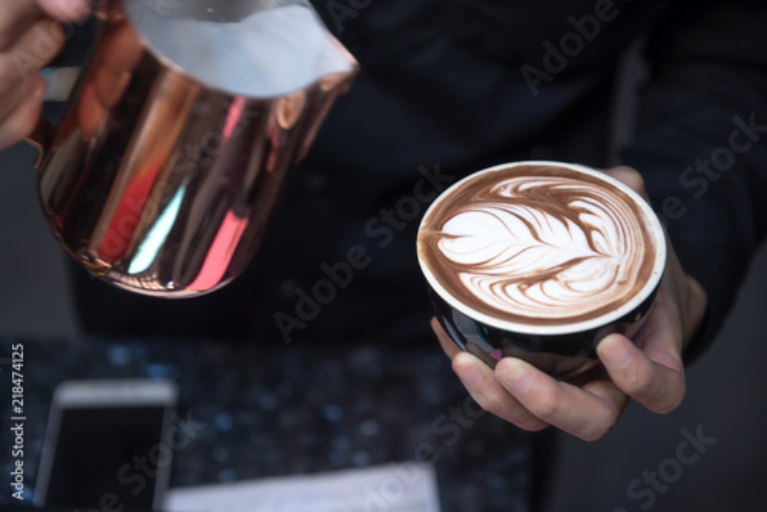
Q1. Distance of the surface at (79, 106) relative to the coffee cup rim at pixel (574, 325)?
A1. Roughly 0.221 meters.

Q2. i need the depth for the surface at (112, 63)
A2. Roughly 0.397 meters.

Q3. Find the distance between the surface at (597, 348) and the surface at (112, 63).
A3. Roughly 0.226 meters.

Q4. Give me the range from the camera to the surface at (79, 106).
A4. Roughly 0.416 meters.

Q5. What depth does the camera see the coffee cup rim at?
A5. Roughly 0.419 meters.

